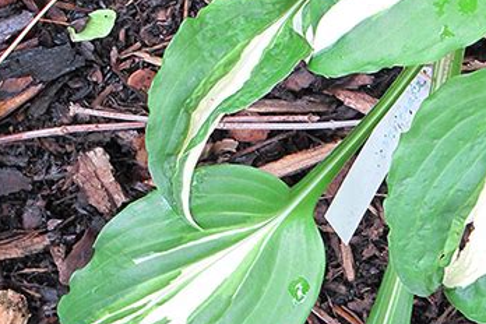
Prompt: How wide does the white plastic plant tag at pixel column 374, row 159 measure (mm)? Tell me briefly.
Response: Maybe 15 millimetres.

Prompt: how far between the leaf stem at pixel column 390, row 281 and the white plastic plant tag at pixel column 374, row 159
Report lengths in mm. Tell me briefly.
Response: 61 millimetres or so.

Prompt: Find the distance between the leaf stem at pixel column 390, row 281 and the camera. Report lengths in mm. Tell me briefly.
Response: Estimated at 688 millimetres.

